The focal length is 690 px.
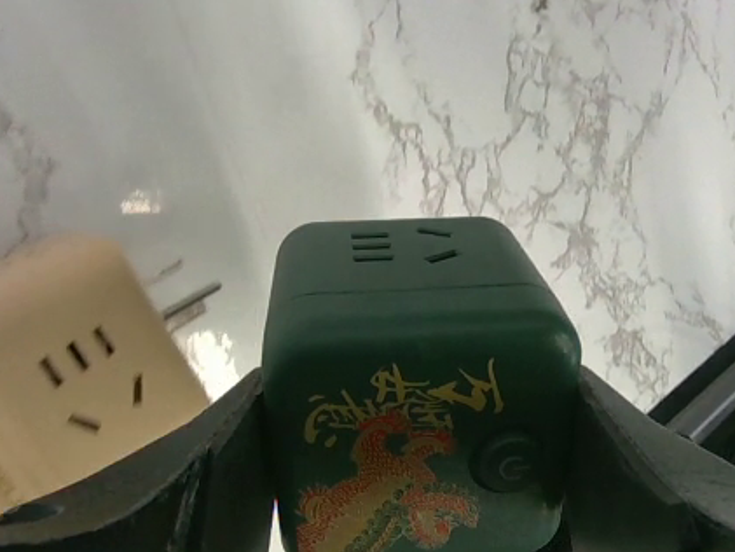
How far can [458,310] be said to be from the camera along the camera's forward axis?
0.382ft

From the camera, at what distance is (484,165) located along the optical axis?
0.295 meters

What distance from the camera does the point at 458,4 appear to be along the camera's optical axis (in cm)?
28.0

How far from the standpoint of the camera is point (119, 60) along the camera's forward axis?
0.707 feet

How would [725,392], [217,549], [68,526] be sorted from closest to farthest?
[68,526]
[217,549]
[725,392]

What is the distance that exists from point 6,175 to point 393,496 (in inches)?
5.90

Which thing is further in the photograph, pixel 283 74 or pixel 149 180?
pixel 283 74

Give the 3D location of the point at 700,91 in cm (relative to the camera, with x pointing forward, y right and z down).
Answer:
(37.4, 18.9, -10.5)

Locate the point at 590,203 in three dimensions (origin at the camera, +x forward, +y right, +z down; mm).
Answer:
(333, 111, -36)

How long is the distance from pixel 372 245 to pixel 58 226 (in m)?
0.114

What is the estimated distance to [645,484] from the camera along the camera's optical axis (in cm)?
8.7

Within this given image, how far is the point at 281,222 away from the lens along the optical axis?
0.812 ft

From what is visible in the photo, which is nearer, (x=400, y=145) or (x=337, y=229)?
(x=337, y=229)

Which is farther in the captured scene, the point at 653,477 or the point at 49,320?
the point at 49,320

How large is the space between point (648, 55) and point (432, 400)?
30.1 cm

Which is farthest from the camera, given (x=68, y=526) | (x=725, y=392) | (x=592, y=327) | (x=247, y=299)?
(x=725, y=392)

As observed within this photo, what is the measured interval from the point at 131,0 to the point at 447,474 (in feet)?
0.572

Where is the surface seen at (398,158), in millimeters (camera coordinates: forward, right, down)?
(271, 13, -46)

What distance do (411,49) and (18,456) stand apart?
0.641 ft

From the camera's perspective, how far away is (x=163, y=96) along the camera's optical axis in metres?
0.223

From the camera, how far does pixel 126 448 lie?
17.0 cm

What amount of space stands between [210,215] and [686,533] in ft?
0.622

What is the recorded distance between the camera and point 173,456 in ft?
0.320
